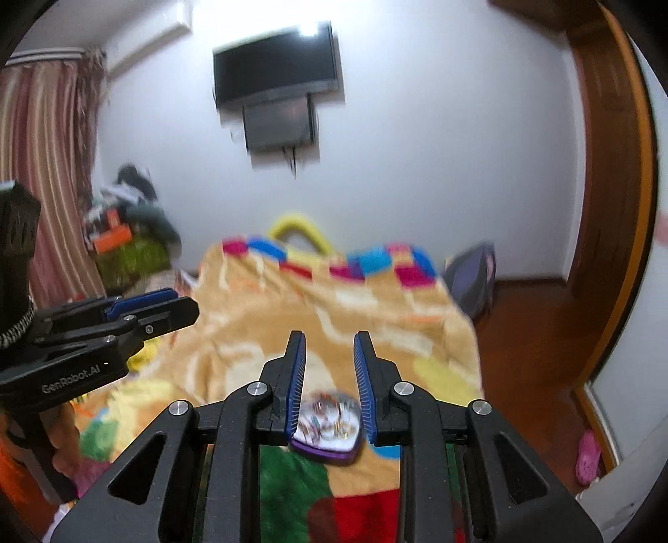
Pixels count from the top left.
[request] Need the closer of the point at x=355, y=458 and the point at x=414, y=235 to the camera.
[reply] point at x=355, y=458
[request] Is the point at x=329, y=55 more than 60 centimeters from where the picture was taken?
[reply] yes
[request] The point at x=414, y=235 to the point at x=517, y=367, how far? [cm] A rough figure will do.
[reply] 97
[request] Is the point at x=150, y=200 or the point at x=517, y=367 the nearer one?
[reply] point at x=517, y=367
[request] nearer the camera? the point at x=386, y=445 or the point at x=259, y=195
[reply] point at x=386, y=445
[request] How far is the point at x=150, y=200 located from the point at x=329, y=55? [cm] A rough figure will do.
[reply] 151
